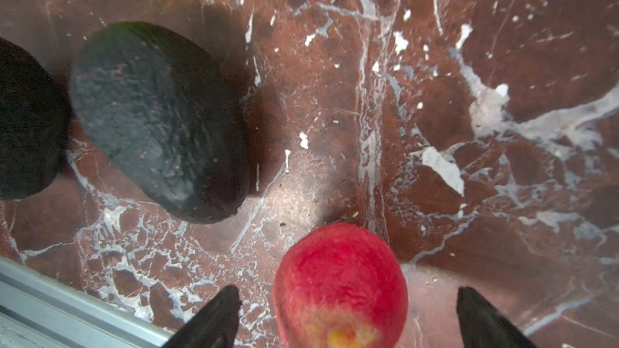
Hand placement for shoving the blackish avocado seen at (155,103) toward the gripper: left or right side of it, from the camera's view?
left
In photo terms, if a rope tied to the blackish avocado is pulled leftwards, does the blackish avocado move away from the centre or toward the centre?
away from the centre
